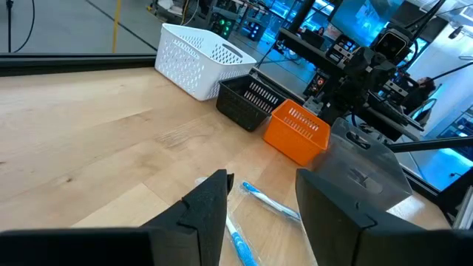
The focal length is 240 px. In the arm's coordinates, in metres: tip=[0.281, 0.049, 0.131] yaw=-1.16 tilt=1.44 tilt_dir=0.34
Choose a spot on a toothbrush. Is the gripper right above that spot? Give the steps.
Toothbrush: pixel (253, 191)
Going straight down, the gripper lands: below the image
Gap right in the image ≈ 0.076 m
Gap up in the image ≈ 0.152 m
Image right, in the arm's axes = (cos(yaw), sin(yaw)) = (cos(-1.16), sin(-1.16)) = (0.399, -0.917)
Image up, in the arm's axes = (-sin(yaw), cos(yaw)) = (0.917, 0.399)
Move = gap right · image right + gap up · image up = 0.076 · (0.399, -0.917) + 0.152 · (0.917, 0.399) = (0.170, -0.009) m
New position = tip + move = (0.281, 0.049) + (0.170, -0.009) = (0.451, 0.040) m
Distance to move = √(0.170² + (-0.009)²) = 0.170 m
Lined up (within 0.02 m)? 0.170 ≥ 0.02, so no
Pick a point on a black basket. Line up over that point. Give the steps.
Black basket: pixel (252, 110)
Going straight down, the gripper lands: below the image
Gap right in the image ≈ 0.056 m
Gap up in the image ≈ 0.304 m
Image right, in the arm's axes = (cos(yaw), sin(yaw)) = (cos(-1.16), sin(-1.16)) = (0.399, -0.917)
Image up, in the arm's axes = (-sin(yaw), cos(yaw)) = (0.917, 0.399)
Move = gap right · image right + gap up · image up = 0.056 · (0.399, -0.917) + 0.304 · (0.917, 0.399) = (0.301, 0.070) m
New position = tip + move = (0.281, 0.049) + (0.301, 0.070) = (0.582, 0.119) m
Distance to move = √(0.301² + 0.070²) = 0.309 m
Lined up already (within 0.02 m)? 0.309 ≥ 0.02, so no
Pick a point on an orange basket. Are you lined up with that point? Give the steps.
Orange basket: pixel (291, 133)
Going straight down, the gripper lands: below the image
Gap right in the image ≈ 0.130 m
Gap up in the image ≈ 0.278 m
Image right, in the arm's axes = (cos(yaw), sin(yaw)) = (cos(-1.16), sin(-1.16)) = (0.399, -0.917)
Image up, in the arm's axes = (-sin(yaw), cos(yaw)) = (0.917, 0.399)
Move = gap right · image right + gap up · image up = 0.130 · (0.399, -0.917) + 0.278 · (0.917, 0.399) = (0.307, -0.008) m
New position = tip + move = (0.281, 0.049) + (0.307, -0.008) = (0.588, 0.041) m
Distance to move = √(0.307² + (-0.008)²) = 0.307 m
Lined up (within 0.02 m)? 0.307 ≥ 0.02, so no
